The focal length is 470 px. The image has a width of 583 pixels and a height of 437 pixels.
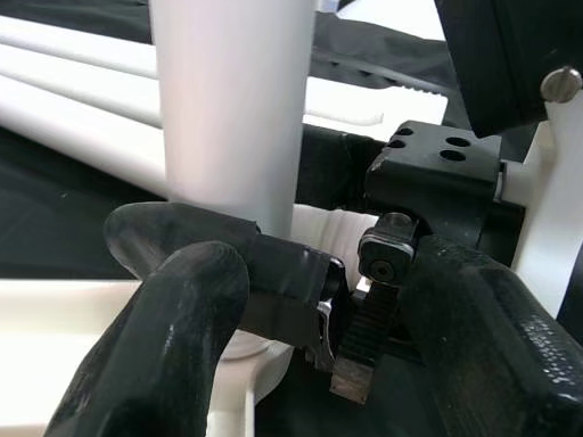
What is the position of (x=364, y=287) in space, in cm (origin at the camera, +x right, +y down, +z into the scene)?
(1.8, 1.7, 11.1)

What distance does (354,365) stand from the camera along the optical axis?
4.07 inches

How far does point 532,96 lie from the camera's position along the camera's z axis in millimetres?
87

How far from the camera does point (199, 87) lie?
0.349 ft

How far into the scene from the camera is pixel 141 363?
60 mm

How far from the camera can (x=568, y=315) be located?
100mm

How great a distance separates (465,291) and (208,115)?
6.9 centimetres

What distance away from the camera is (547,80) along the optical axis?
83 mm

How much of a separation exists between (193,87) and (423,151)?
0.062 metres

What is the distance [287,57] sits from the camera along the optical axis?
0.346 feet

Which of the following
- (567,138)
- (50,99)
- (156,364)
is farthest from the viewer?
(50,99)

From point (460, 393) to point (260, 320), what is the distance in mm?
49

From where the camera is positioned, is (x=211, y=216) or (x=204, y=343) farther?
(x=211, y=216)

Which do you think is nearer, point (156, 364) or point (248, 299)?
point (156, 364)

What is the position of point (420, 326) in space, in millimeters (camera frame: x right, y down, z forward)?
(24, 20, 86)

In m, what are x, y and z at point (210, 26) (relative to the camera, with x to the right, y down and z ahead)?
(-0.017, -0.040, 0.098)

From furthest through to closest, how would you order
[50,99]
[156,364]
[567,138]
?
[50,99] > [567,138] > [156,364]

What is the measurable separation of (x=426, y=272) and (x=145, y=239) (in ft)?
0.236

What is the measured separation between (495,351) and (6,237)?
23.4 cm

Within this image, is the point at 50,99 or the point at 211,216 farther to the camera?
the point at 50,99

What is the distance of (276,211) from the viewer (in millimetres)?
128

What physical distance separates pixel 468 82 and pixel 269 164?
5.0 cm

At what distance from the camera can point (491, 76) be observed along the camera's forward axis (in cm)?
8.9
